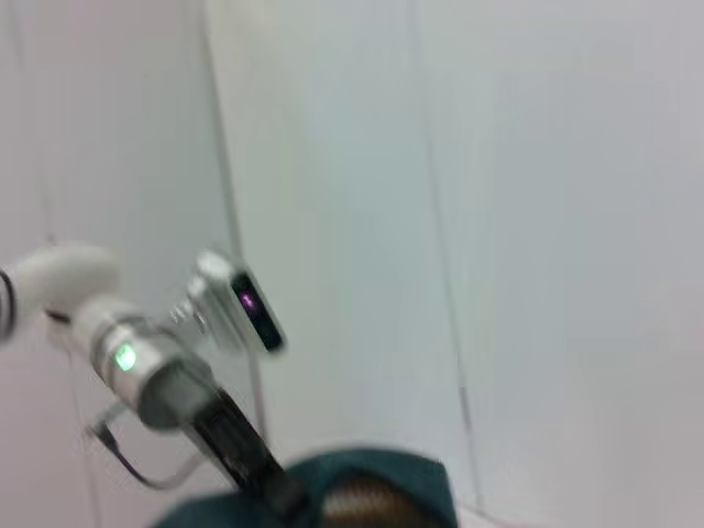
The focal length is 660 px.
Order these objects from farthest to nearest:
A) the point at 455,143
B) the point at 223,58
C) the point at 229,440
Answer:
the point at 223,58 → the point at 455,143 → the point at 229,440

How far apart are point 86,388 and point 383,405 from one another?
744 mm

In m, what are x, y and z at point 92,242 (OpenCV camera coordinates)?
(-0.542, -0.048, 1.364)

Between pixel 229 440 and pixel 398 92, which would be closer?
pixel 229 440

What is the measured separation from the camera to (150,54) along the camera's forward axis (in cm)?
137.9

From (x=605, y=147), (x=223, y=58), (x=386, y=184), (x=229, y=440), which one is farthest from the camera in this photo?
(x=223, y=58)

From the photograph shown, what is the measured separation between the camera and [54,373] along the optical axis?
1357mm

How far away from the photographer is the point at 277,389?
134.3 cm

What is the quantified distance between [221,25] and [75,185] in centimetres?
43.3

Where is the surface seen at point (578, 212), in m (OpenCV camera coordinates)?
(0.183, -0.045, 0.560)

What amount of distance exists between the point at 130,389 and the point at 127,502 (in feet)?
3.584

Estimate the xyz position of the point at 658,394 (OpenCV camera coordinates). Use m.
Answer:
(0.232, 0.100, 0.523)

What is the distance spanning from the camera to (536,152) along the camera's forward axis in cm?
59.1

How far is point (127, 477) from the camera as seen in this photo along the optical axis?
140.2cm

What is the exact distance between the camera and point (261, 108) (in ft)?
3.875

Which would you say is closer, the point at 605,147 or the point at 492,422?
the point at 605,147

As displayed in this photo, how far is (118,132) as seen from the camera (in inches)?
53.86

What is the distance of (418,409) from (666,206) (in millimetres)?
442

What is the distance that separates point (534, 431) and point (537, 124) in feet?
0.963

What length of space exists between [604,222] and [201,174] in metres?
1.038

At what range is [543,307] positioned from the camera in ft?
2.003

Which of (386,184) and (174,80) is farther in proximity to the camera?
(174,80)

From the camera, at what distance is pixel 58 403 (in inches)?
53.63
